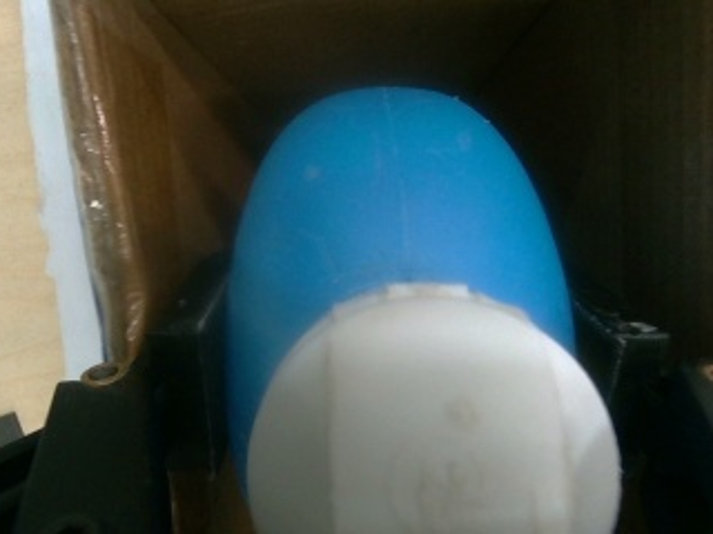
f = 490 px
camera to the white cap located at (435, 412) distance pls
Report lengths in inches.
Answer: 2.2
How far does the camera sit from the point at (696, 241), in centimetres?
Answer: 8.6
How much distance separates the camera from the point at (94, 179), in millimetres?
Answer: 74
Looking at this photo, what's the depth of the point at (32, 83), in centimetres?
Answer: 24.1
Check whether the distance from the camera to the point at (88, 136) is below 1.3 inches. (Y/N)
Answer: N
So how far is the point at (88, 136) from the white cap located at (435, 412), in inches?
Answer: 2.6
